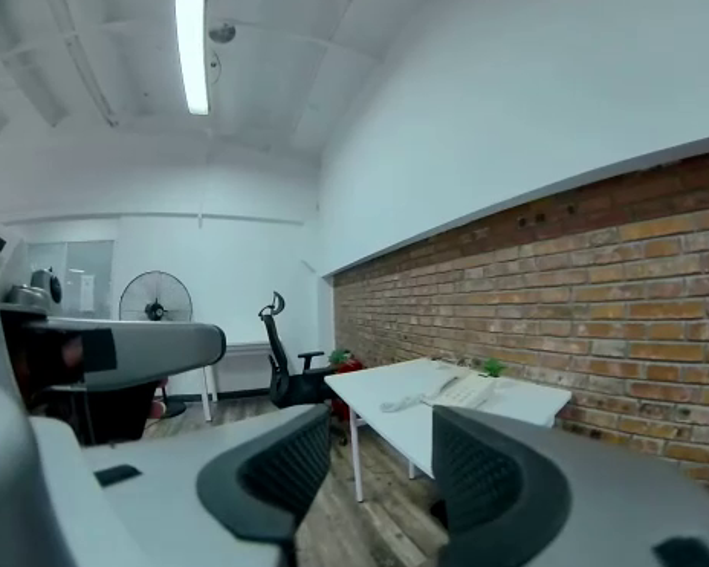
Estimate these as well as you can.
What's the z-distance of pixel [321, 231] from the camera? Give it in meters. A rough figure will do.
2.71
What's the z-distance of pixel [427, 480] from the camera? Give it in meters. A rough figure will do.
1.01
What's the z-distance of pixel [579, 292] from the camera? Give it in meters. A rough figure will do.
0.53
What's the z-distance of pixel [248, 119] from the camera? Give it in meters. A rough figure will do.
2.27
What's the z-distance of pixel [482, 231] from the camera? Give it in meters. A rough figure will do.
0.91
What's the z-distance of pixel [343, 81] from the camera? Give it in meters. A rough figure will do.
1.79
